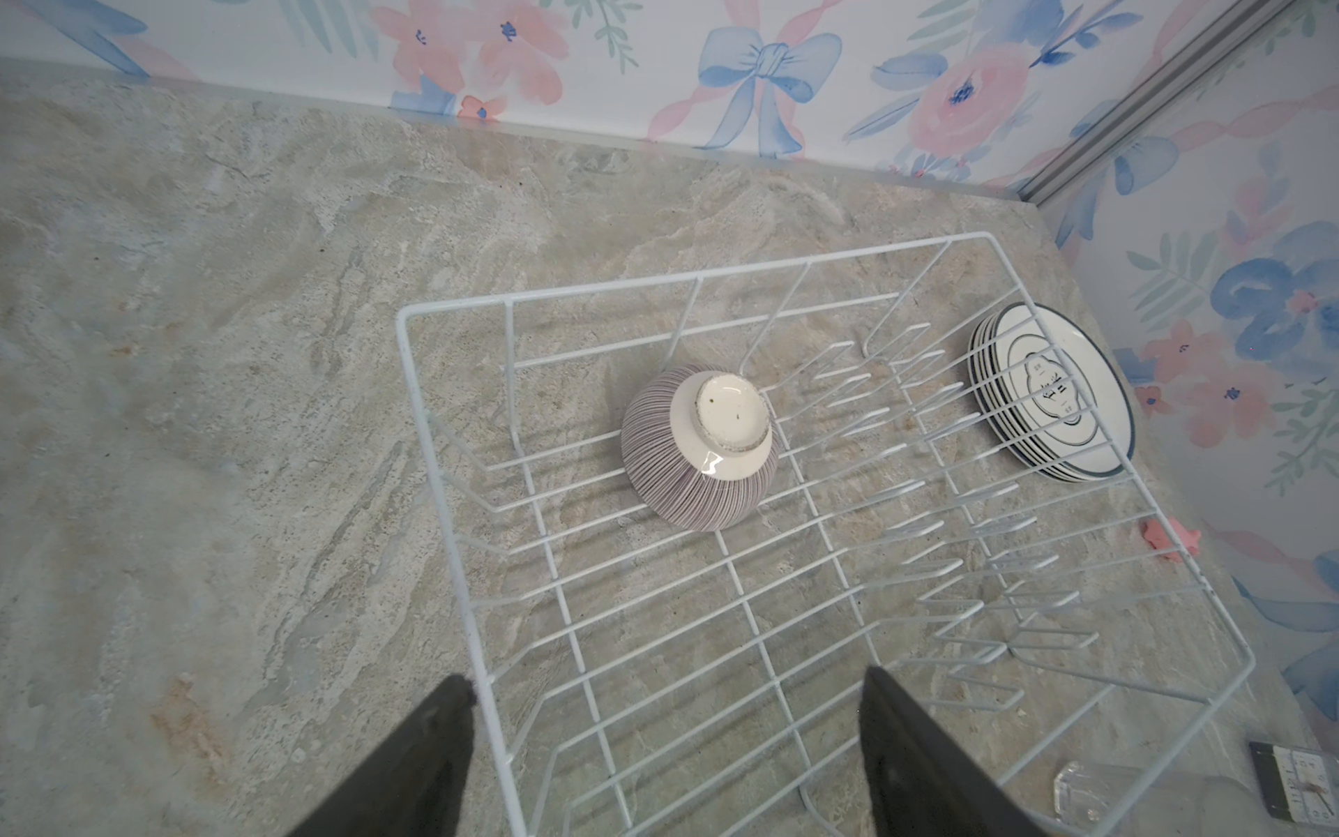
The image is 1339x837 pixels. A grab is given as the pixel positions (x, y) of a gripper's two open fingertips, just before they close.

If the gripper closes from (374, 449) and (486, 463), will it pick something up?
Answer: Yes

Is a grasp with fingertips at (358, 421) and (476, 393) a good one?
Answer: Yes

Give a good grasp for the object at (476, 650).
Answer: [[395, 462], [476, 470]]

